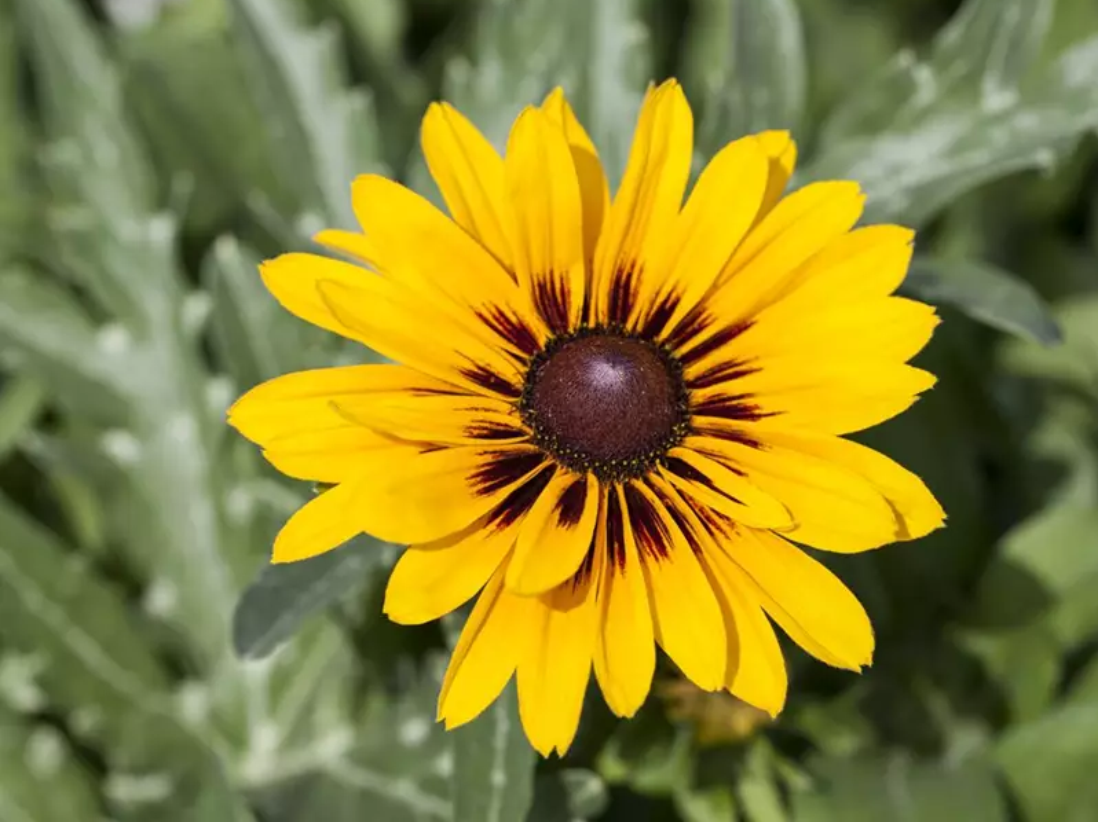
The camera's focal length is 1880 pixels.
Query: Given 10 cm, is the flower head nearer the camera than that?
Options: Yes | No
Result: No
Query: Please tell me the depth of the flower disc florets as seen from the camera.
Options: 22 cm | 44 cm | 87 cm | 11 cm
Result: 22 cm
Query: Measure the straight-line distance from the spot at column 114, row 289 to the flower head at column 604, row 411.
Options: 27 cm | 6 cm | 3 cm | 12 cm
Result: 12 cm
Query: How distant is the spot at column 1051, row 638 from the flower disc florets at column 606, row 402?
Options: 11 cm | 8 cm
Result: 11 cm
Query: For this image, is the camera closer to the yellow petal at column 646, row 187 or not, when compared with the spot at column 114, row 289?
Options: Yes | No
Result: Yes
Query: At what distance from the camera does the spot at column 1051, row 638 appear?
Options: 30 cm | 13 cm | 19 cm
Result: 30 cm
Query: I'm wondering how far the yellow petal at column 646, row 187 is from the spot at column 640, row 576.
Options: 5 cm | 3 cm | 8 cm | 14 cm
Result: 5 cm
